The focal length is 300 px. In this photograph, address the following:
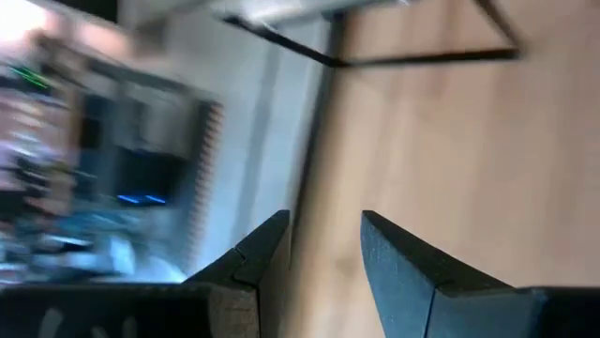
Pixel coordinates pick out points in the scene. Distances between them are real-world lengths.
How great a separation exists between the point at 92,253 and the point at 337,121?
3428 millimetres

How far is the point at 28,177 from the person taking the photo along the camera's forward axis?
99.08 inches

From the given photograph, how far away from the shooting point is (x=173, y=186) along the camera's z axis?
2.745 m

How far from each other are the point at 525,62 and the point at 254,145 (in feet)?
5.926

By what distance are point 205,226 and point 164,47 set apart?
2.201 meters

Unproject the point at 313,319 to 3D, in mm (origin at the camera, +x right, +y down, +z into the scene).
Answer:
(15, 191, 389)

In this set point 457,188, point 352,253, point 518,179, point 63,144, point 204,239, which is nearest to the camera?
point 518,179

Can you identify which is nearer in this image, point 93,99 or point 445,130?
point 445,130

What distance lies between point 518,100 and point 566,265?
132mm

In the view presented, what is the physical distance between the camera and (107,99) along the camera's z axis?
2.661m

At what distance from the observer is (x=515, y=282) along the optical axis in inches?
9.52

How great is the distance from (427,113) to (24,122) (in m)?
3.225

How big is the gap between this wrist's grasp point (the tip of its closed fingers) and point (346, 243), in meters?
0.267

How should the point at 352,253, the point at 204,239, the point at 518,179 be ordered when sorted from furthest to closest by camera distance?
the point at 204,239 > the point at 352,253 > the point at 518,179

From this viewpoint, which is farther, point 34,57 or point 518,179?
point 34,57

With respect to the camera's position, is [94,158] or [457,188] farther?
[94,158]

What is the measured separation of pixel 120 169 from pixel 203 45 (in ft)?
4.144

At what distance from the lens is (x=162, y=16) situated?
11.357 ft

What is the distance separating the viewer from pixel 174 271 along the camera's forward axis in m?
2.700

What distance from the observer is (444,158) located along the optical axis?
291mm

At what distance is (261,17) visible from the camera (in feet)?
0.886

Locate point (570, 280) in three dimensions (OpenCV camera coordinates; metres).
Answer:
(0.195, 0.079, 0.219)

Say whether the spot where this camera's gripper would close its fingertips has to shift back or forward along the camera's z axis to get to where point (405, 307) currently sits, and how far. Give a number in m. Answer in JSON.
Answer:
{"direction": "back", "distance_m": 0.037}

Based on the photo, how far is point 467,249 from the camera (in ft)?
0.883

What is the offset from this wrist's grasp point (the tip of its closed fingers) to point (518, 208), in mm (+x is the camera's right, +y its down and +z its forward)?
(166, 11, 135)

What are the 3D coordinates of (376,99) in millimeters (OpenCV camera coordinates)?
(86, -83, 352)

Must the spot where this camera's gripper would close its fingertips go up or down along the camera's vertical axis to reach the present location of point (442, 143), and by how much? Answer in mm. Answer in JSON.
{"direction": "up", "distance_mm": 46}
